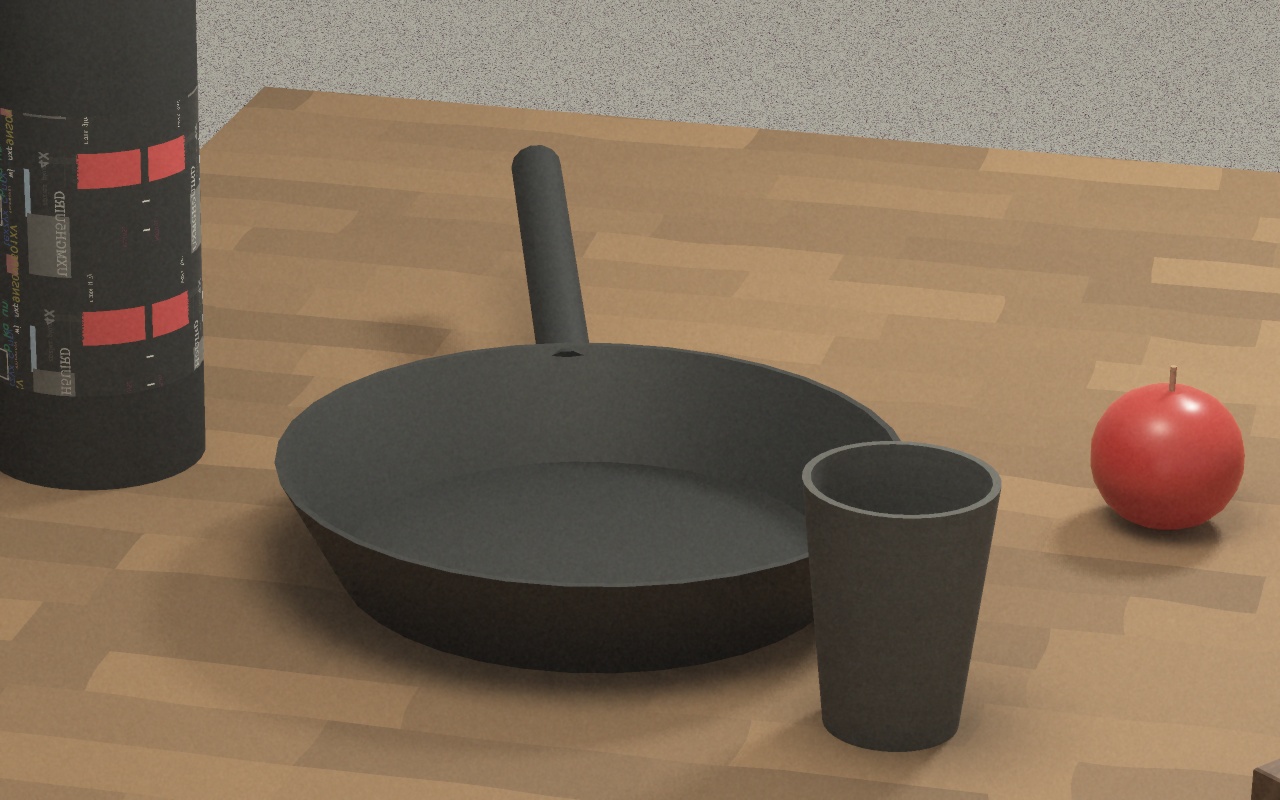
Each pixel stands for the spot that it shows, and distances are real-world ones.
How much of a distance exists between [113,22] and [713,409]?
287 millimetres

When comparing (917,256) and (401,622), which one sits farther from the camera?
(917,256)

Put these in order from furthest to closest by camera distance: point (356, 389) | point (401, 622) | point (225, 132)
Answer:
1. point (225, 132)
2. point (356, 389)
3. point (401, 622)

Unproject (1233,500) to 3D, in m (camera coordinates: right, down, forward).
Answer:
(0.237, 0.040, 1.626)

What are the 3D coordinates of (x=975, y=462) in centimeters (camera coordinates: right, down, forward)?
(11.7, 2.2, 141.6)

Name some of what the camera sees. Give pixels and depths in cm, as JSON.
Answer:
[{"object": "cup", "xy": [896, 586], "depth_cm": 138.2}]

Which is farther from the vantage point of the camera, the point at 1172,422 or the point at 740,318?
the point at 740,318

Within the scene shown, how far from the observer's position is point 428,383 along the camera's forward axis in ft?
5.334

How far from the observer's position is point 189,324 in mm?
1616

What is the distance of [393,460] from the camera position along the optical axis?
1606mm

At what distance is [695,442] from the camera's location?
5.363ft

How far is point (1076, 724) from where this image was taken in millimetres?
1436

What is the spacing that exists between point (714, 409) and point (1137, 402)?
0.172 meters

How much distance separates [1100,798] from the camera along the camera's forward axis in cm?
138.3

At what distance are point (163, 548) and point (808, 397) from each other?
0.856 feet

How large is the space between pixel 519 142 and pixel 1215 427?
559 millimetres

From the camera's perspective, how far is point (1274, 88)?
4.379 meters

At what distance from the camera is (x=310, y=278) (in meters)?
1.845
